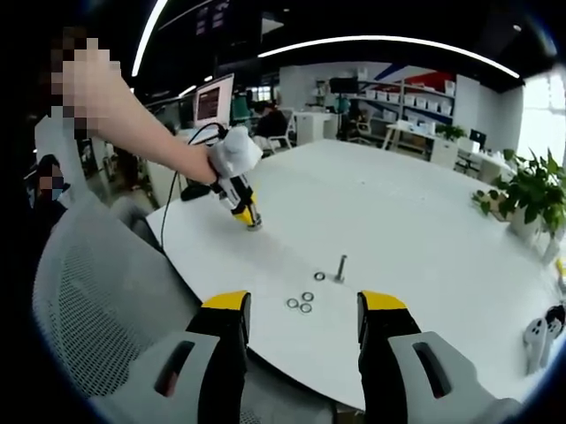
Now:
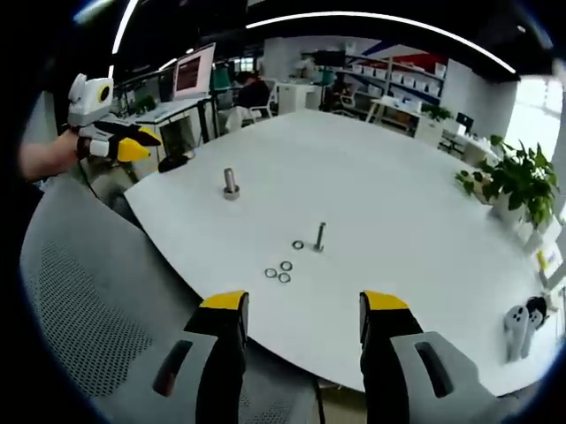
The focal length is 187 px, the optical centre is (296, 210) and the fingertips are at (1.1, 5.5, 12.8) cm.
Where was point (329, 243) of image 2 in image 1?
[349, 274]
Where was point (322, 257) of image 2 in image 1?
[343, 287]
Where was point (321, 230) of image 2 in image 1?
[342, 262]
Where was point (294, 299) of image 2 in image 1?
[315, 329]
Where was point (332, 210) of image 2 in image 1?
[353, 241]
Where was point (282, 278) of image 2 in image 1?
[303, 308]
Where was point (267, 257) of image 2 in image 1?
[289, 288]
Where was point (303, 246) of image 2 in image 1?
[325, 278]
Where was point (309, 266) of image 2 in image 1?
[331, 297]
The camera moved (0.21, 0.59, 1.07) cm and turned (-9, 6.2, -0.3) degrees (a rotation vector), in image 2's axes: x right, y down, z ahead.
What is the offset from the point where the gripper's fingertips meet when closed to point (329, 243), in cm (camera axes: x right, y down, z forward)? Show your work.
In image 1: (349, 274)
Lens distortion: small
With the camera's turn undone = (349, 274) rotated by (9, -6.2, 0.3) degrees = (326, 242)
Disparity in x = 326 − 329 = -3 px, too small to triangulate
Depth by eye ≈ 31.8 cm
Right of the camera = (x − centre x) × depth ÷ focal length = (329 − 296) × 31.8 ÷ 187 = 5.6 cm
Down from the camera = (y − centre y) × depth ÷ focal length = (243 − 210) × 31.8 ÷ 187 = 5.6 cm
From the fingertips = (right, down, depth) − fingertips = (5.6, 5.6, 31.8) − (1.1, 5.5, 12.8) = (4.5, 0.1, 19.0) cm
If I closed now, would that point be between the fingertips? no
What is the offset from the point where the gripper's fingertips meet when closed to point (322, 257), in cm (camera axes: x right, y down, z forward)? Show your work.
In image 1: (343, 287)
Lens distortion: small
With the camera's turn undone = (343, 287) rotated by (9, -6.2, 0.3) degrees = (320, 253)
Disparity in y = 253 − 257 = -4 px, too small to triangulate
Depth by eye ≈ 29.6 cm
Right of the camera ≈ 4.2 cm
Down from the camera ≈ 7.6 cm
From the fingertips = (right, down, depth) − fingertips = (4.2, 7.6, 29.6) − (1.1, 5.5, 12.8) = (3.1, 2.1, 16.8) cm
If I closed now, would that point be between the fingertips? no
